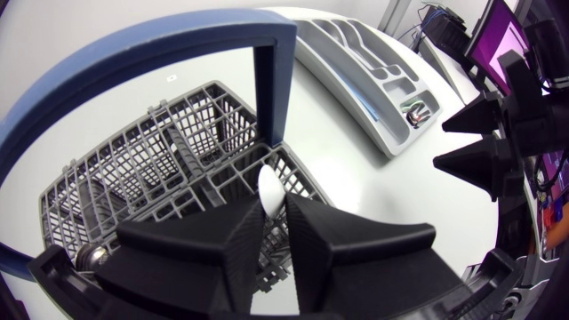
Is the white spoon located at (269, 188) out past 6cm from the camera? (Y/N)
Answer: Y
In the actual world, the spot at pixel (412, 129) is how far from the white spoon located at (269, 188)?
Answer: Roughly 31.6cm.
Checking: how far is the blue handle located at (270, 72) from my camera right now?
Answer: I'd estimate 8.1cm.
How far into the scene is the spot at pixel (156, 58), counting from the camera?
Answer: Around 4.2cm.
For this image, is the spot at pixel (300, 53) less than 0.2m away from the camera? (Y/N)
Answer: N
